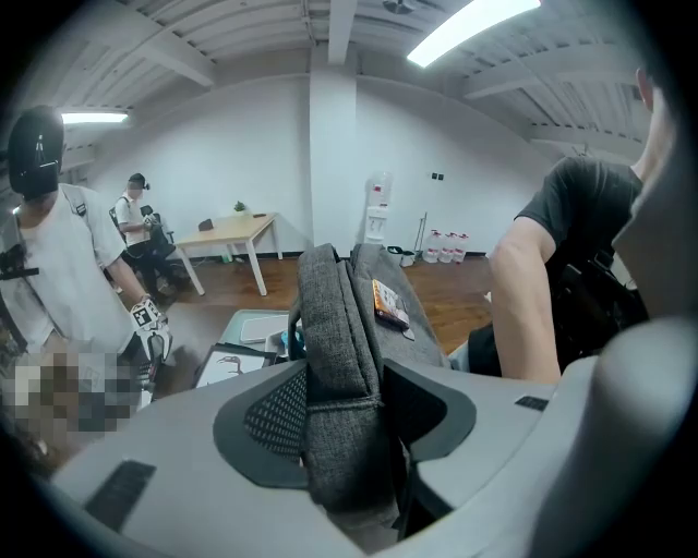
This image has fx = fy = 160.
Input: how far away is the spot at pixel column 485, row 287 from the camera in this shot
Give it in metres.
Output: 2.211 m
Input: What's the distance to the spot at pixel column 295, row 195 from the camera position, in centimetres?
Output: 207.6 cm
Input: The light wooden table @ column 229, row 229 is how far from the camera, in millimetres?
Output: 1566 mm
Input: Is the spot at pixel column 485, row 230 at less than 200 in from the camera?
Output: Yes
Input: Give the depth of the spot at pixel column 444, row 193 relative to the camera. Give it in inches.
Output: 90.3 in
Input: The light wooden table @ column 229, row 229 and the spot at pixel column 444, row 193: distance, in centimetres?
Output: 308.5 cm
